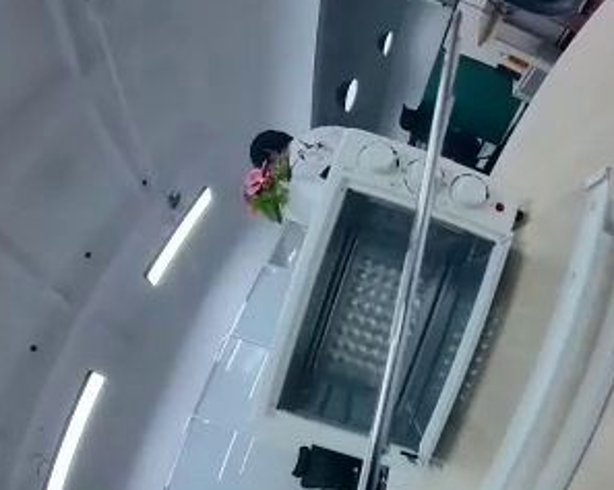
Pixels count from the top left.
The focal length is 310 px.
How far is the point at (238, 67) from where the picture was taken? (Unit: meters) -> 3.480 meters
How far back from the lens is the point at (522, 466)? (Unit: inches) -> 5.5 inches
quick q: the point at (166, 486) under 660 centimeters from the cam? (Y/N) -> Y
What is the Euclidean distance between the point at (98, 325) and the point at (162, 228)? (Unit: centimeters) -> 142.3 centimeters
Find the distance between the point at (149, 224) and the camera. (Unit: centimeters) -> 389.9 centimeters
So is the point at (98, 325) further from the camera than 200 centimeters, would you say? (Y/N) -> Y
